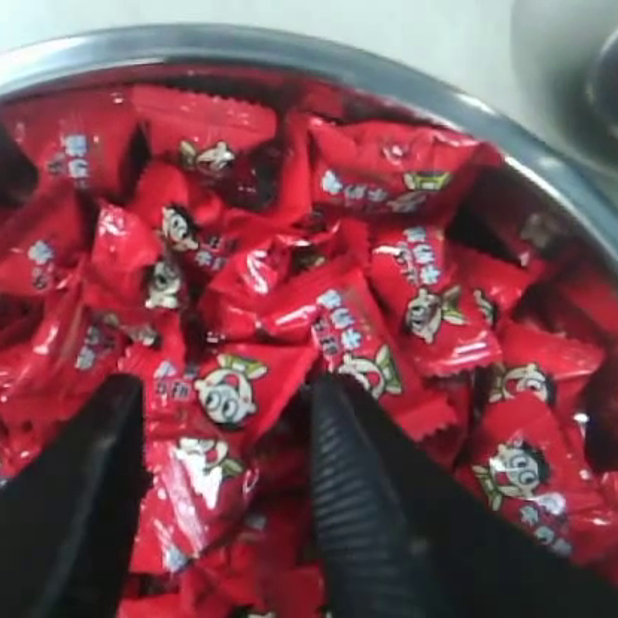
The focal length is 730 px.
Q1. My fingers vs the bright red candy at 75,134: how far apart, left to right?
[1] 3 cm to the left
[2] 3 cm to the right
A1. [1]

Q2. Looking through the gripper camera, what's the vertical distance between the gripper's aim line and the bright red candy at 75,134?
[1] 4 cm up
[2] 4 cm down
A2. [1]

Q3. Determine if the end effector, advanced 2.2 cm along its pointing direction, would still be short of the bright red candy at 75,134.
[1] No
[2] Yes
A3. [2]

